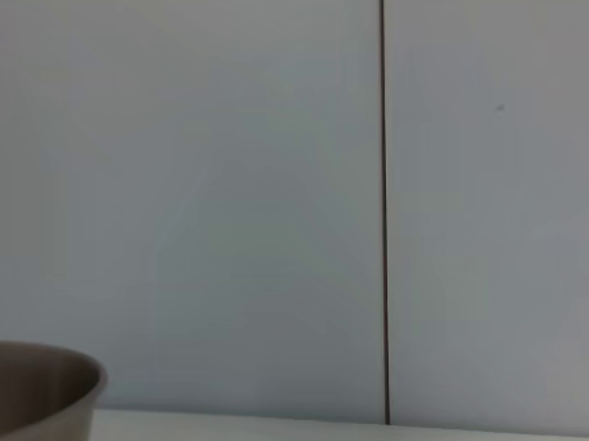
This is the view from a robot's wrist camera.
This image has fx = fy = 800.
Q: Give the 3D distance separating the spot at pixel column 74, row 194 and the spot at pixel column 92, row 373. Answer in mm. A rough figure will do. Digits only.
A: 291
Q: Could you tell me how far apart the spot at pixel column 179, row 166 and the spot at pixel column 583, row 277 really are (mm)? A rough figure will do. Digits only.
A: 280
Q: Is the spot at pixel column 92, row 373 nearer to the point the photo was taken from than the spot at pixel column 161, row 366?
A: yes
